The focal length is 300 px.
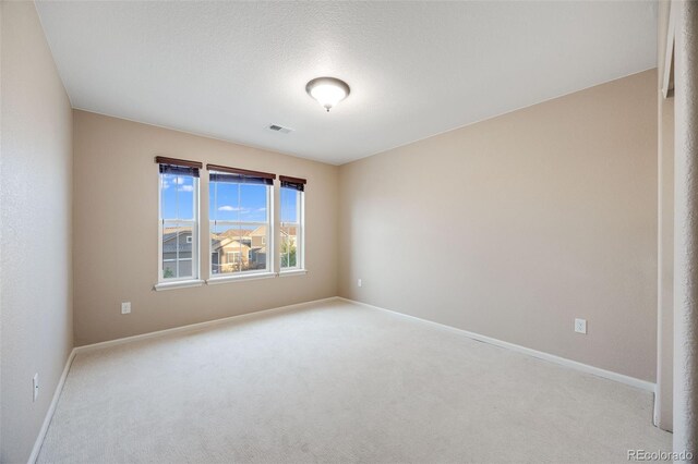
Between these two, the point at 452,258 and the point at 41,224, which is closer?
the point at 41,224

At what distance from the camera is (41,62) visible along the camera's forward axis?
1937 millimetres

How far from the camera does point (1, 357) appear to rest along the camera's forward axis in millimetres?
1258

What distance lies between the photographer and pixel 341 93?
269cm

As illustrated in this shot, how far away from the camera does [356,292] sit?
17.0 feet

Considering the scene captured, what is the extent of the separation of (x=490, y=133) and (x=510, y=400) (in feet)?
8.75

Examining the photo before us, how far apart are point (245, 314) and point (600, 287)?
413 centimetres

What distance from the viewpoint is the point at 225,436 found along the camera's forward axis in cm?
183

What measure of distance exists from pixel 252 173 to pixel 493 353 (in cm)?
384

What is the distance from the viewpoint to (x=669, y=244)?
1835 millimetres

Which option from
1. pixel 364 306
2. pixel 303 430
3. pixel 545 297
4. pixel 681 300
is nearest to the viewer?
pixel 681 300

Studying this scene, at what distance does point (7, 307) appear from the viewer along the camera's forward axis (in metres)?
1.34

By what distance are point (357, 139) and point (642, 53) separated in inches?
111

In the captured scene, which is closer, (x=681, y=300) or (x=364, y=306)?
(x=681, y=300)

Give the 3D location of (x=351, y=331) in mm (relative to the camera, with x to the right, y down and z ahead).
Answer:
(34, 1246, 3729)

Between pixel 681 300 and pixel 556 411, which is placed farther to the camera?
pixel 556 411

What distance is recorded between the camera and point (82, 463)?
1.63m

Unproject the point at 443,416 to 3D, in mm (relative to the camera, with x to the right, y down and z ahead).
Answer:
(643, 1259, 2033)

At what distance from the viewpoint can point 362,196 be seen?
16.5ft

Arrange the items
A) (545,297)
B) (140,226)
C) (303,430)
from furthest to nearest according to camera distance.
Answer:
(140,226)
(545,297)
(303,430)

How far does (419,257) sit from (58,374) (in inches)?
149

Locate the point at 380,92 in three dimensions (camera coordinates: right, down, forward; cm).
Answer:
(29, -131, 279)

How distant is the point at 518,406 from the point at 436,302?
1799 millimetres
